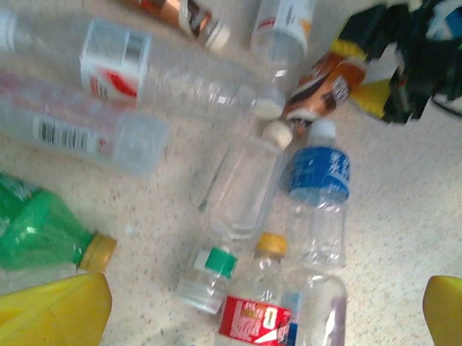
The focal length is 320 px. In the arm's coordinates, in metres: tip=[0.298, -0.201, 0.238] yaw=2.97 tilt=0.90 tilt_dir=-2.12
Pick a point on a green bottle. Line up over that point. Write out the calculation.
Green bottle: pixel (39, 230)
Spot straight below the gripper: (162, 289)
Error right in the image ≈ -0.094 m
Error up in the image ≈ 0.037 m
Image right, in the arm's axes = (cos(yaw), sin(yaw)) = (cos(2.97), sin(2.97)) = (-0.985, 0.171)
Image up, in the arm's axes = (-sin(yaw), cos(yaw)) = (-0.171, -0.985)
Move = error right × image right + error up × image up = -0.094 × (-0.985, 0.171) + 0.037 × (-0.171, -0.985) = (0.086, -0.053) m
Goal = tip + move = (0.298, -0.201) + (0.086, -0.053) = (0.384, -0.254) m
Length of the move = √(0.086² + (-0.053)²) = 0.101 m
Already lined up (within 0.02 m)? 0.101 ≥ 0.02, so no
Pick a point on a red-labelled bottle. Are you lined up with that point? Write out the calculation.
Red-labelled bottle: pixel (255, 324)
Spot straight below the gripper: (162, 289)
Error right in the image ≈ 0.066 m
Error up in the image ≈ -0.026 m
Image right, in the arm's axes = (cos(yaw), sin(yaw)) = (cos(2.97), sin(2.97)) = (-0.985, 0.171)
Image up, in the arm's axes = (-sin(yaw), cos(yaw)) = (-0.171, -0.985)
Move = error right × image right + error up × image up = 0.066 × (-0.985, 0.171) + (-0.026) × (-0.171, -0.985) = (-0.061, 0.037) m
Goal = tip + move = (0.298, -0.201) + (-0.061, 0.037) = (0.237, -0.164) m
Length of the move = √((-0.061)² + 0.037²) = 0.071 m
Lined up (within 0.02 m)? 0.071 ≥ 0.02, so no
